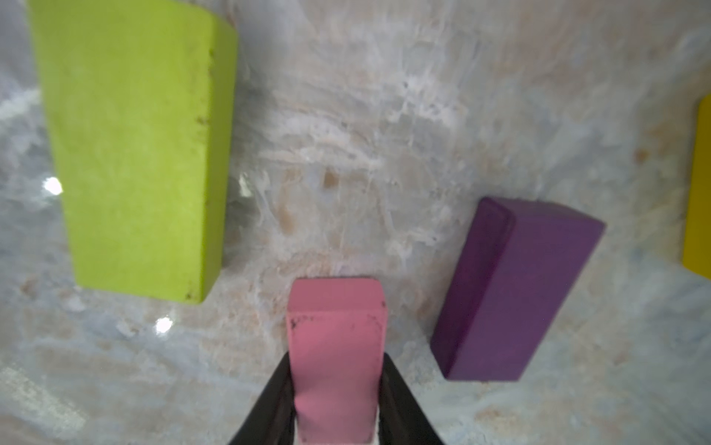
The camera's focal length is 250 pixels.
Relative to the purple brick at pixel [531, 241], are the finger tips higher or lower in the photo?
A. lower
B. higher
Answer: A.
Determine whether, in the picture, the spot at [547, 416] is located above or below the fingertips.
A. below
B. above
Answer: A.
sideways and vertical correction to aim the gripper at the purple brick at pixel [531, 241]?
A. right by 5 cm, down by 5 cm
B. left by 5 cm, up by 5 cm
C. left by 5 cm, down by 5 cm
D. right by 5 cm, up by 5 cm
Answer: D.
